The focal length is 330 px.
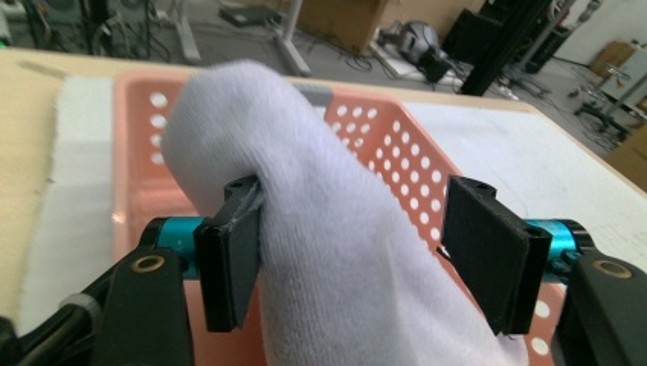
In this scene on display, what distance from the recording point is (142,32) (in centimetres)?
136.9

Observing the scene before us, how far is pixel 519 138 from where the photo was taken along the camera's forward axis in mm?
554

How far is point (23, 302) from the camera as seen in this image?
17.2 cm

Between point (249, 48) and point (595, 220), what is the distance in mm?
1825

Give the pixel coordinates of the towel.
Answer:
[305,153]

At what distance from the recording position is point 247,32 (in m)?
2.007

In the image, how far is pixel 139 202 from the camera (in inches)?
8.94

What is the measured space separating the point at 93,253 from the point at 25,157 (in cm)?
10.8

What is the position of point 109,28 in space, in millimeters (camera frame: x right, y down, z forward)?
(-847, -610, 1294)

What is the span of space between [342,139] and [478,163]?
239mm

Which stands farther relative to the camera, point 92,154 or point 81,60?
point 81,60

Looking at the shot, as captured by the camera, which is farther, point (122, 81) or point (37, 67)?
point (37, 67)

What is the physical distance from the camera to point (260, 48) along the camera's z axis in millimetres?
1915

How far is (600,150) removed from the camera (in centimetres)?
266.0

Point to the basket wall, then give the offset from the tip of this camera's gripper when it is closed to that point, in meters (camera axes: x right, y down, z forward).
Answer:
[397,144], offset (0.054, -0.041, 0.174)

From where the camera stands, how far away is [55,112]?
28.3 centimetres

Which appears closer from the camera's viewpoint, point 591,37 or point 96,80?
point 96,80

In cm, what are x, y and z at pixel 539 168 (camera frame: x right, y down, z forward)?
(32.4, -2.2, 49.5)

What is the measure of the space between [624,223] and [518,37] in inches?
44.29
